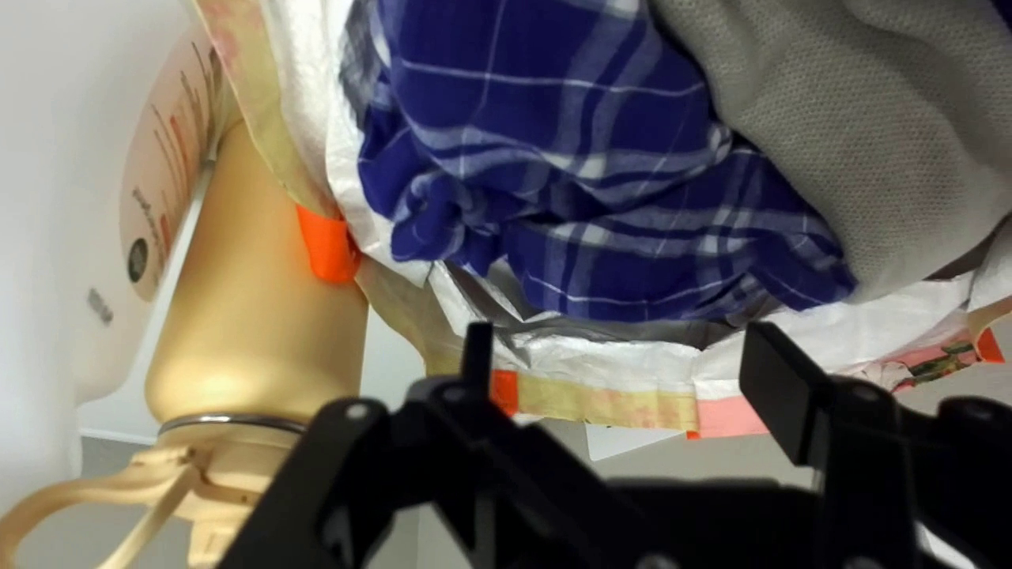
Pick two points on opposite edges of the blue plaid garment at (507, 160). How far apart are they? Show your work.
Physical size ~ 15.4 cm
Edge pixels: (360, 160), (768, 160)
Size in pixels = 768 - 360 = 408 px
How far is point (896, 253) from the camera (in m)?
0.244
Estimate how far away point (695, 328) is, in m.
0.316
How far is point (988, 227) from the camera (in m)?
0.248
